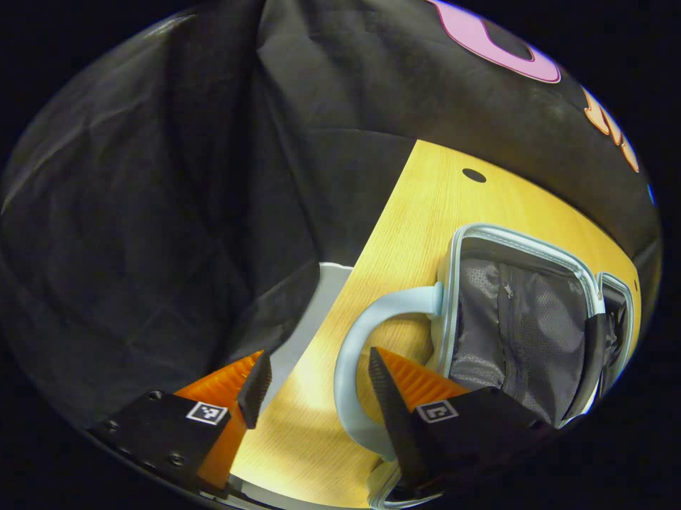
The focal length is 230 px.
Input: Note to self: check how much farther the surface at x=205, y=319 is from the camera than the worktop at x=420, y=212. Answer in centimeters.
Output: The gap is 17.8 centimetres.
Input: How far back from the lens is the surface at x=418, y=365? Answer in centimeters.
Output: Looks like 10.6 centimetres.
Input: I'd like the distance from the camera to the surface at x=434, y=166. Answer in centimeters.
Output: About 39.7 centimetres.
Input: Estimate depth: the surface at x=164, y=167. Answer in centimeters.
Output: It's 26.5 centimetres away.
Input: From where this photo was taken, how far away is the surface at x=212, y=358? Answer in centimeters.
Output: 52.8 centimetres or so.
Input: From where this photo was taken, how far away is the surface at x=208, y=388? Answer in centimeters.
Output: Somewhere near 7.1 centimetres.
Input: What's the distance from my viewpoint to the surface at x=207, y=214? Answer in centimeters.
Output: Around 40.8 centimetres.
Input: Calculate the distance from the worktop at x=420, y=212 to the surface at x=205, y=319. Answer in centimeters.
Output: Roughly 54.6 centimetres in a straight line.
